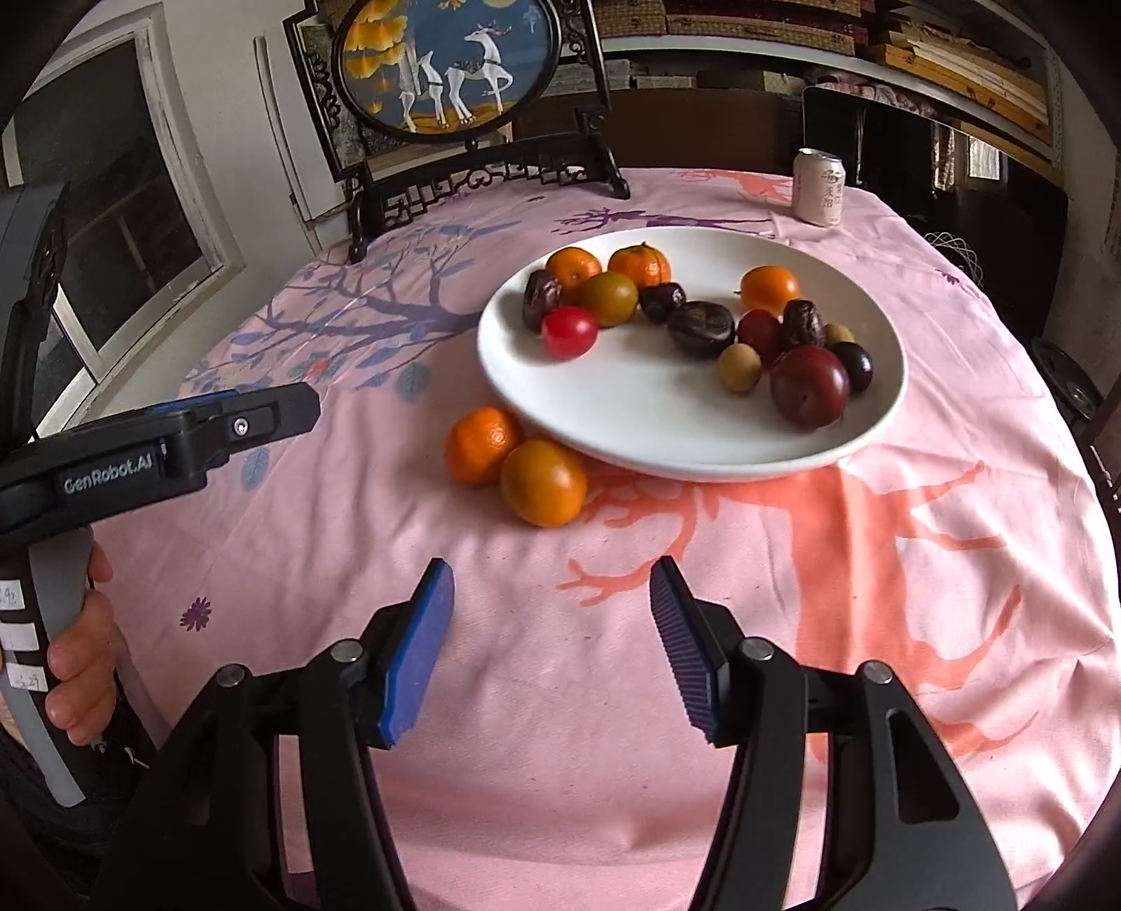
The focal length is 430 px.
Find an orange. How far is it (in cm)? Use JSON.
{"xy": [543, 476], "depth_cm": 16.9}
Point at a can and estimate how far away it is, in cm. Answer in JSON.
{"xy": [819, 172], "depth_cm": 33.6}
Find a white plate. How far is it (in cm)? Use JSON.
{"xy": [636, 403], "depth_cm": 22.2}
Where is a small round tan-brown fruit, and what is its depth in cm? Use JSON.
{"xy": [741, 365], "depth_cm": 20.2}
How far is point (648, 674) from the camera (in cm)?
13.9
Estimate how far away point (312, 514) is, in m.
0.214
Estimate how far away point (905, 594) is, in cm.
13.0
